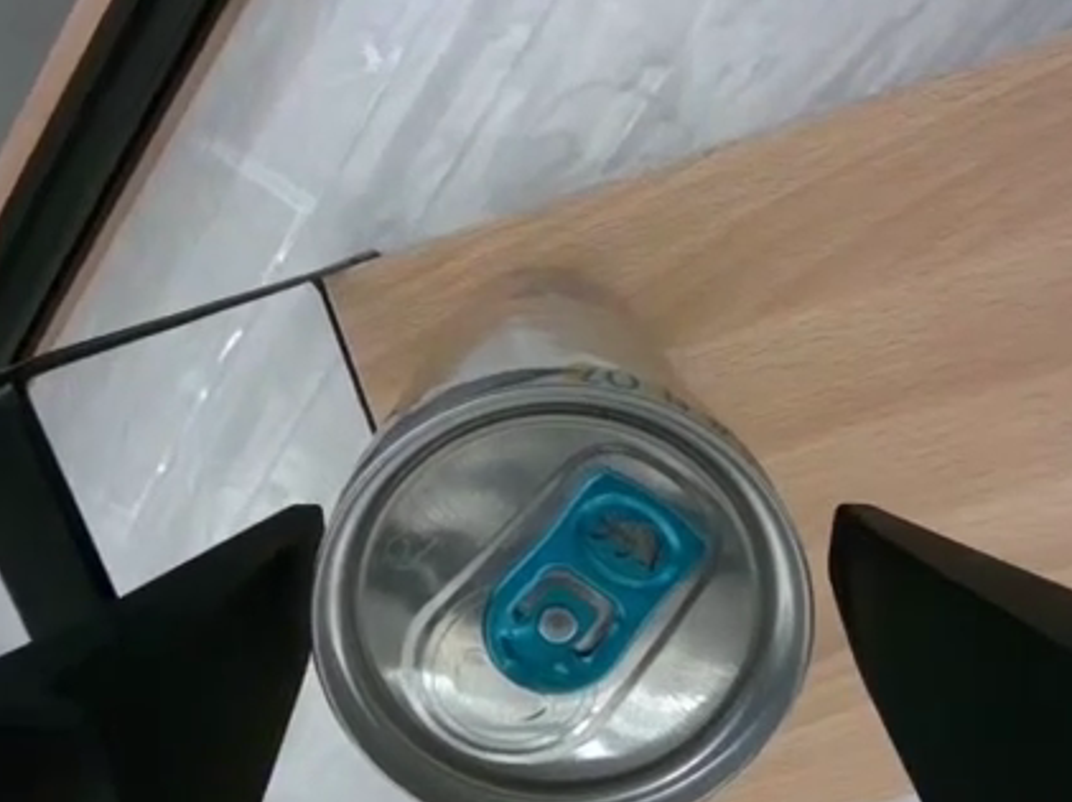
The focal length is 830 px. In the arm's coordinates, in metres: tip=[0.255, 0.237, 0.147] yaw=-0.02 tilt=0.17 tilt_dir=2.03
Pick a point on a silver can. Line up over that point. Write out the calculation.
Silver can: at (564, 617)
Going straight down, the gripper lands at: (569, 538)
Gap right in the picture ≈ 0.000 m
Gap up in the picture ≈ 0.003 m
Picture right, in the arm's axes = (cos(yaw), sin(yaw)) = (cos(-0.02), sin(-0.02)) = (1.000, -0.020)
Picture up, in the arm's axes = (-sin(yaw), cos(yaw)) = (0.020, 1.000)
Move = gap right * picture right + gap up * picture up = 0.000 * (1.000, -0.020) + 0.003 * (0.020, 1.000) = (0.000, 0.003) m
New position = tip + move = (0.255, 0.237) + (0.000, 0.003) = (0.255, 0.240) m
Length of the move = sqrt(0.000^2 + 0.003^2) = 0.003 m
Lined up already (within 0.02 m)? 0.003 < 0.02, so yes
